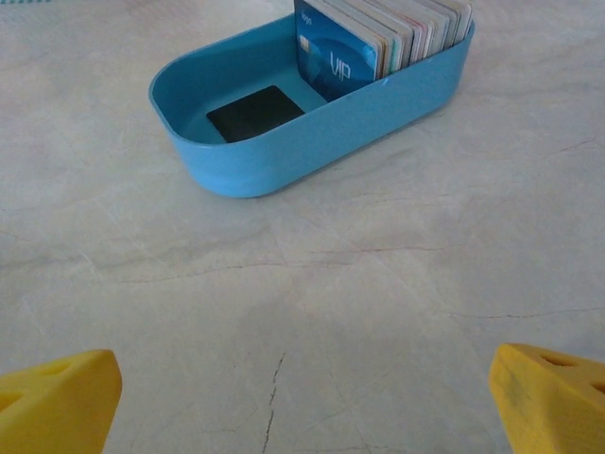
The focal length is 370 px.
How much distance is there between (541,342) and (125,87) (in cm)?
32.1

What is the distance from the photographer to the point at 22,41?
36.9 centimetres

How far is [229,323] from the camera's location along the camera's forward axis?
164mm

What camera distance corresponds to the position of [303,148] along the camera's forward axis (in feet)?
0.623

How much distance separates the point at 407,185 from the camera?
0.664ft

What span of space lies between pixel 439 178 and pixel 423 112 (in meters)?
0.047

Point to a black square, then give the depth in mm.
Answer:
(256,113), 246 mm

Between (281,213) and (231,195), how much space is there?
0.029 metres

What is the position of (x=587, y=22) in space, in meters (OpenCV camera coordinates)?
(0.224, -0.160, 0.286)

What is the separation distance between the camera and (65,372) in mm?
77

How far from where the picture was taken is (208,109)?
0.252m

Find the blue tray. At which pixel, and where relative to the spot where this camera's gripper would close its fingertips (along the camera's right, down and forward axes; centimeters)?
(285, 161), offset (-0.8, -6.9, 9.6)

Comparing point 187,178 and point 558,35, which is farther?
point 558,35

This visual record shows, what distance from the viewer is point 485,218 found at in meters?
0.185

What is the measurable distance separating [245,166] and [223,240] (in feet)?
0.130

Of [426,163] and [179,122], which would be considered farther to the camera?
[179,122]

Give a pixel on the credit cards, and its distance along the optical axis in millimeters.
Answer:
(369,43), 184 millimeters

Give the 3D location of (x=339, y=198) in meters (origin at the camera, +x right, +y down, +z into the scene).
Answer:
(0.023, -0.016, 0.202)

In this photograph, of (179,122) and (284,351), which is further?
(179,122)

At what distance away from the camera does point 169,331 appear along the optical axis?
16.5cm
